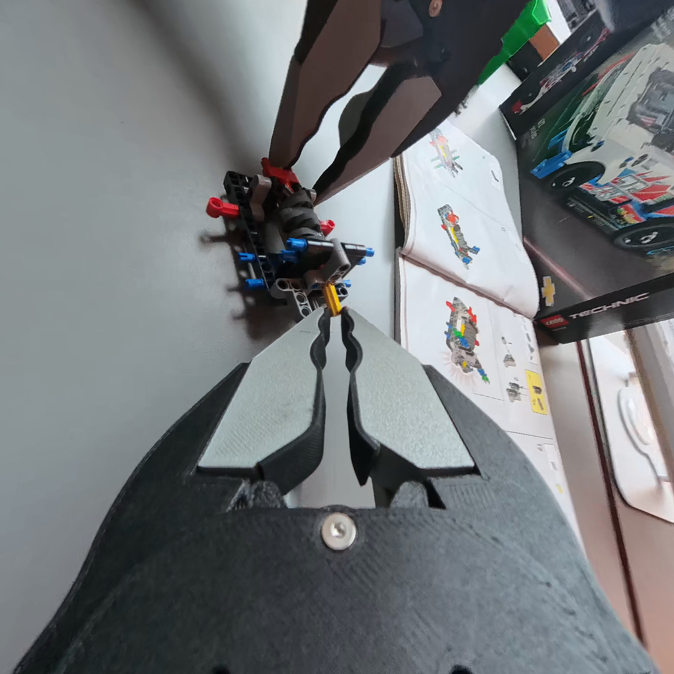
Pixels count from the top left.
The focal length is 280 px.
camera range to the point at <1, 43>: 14.0 cm
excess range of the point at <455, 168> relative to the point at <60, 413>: 23.1 cm
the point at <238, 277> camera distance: 16.5 cm
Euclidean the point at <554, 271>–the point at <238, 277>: 34.8 cm
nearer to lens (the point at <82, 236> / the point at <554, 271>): the point at <82, 236>
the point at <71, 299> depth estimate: 12.3 cm
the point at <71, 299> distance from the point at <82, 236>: 3.2 cm
